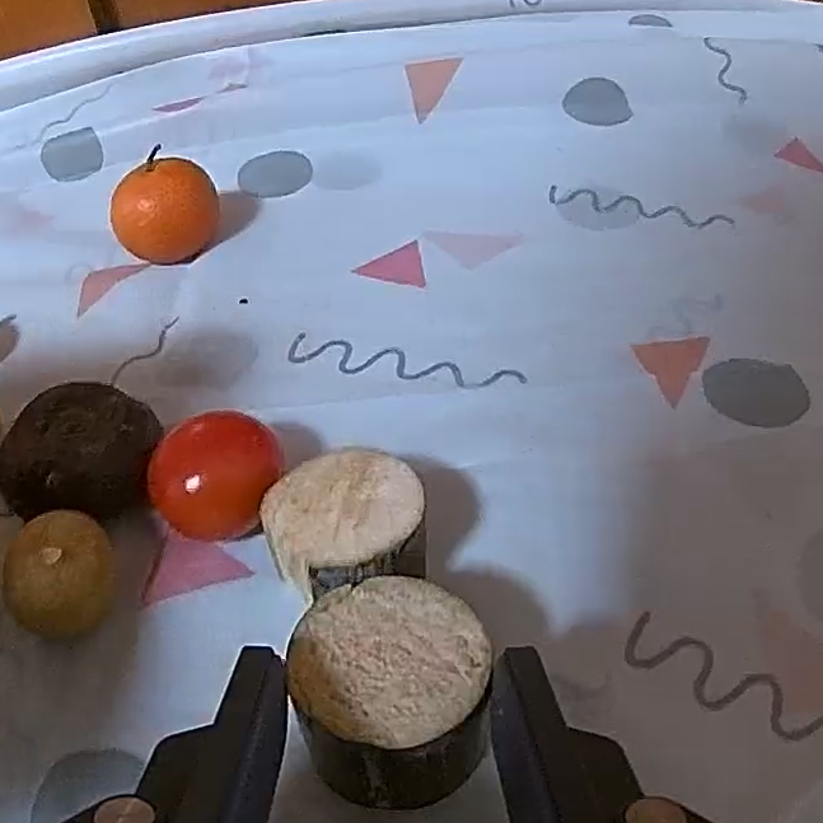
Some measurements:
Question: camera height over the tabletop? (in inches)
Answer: About 5.4 inches

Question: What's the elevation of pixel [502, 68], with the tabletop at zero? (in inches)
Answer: About 1.1 inches

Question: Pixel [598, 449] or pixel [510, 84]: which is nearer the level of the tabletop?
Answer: Pixel [598, 449]

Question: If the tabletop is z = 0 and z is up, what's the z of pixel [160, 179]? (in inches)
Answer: About 1.2 inches

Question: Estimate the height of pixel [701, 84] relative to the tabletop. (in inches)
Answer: About 0.8 inches

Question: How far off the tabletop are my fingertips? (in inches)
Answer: About 0.8 inches

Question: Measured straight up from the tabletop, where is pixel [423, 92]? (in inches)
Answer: About 0.8 inches

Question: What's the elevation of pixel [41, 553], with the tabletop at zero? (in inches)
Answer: About 0.8 inches

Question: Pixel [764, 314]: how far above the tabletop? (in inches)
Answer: About 0.0 inches

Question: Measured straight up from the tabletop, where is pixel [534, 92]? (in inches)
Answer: About 0.7 inches

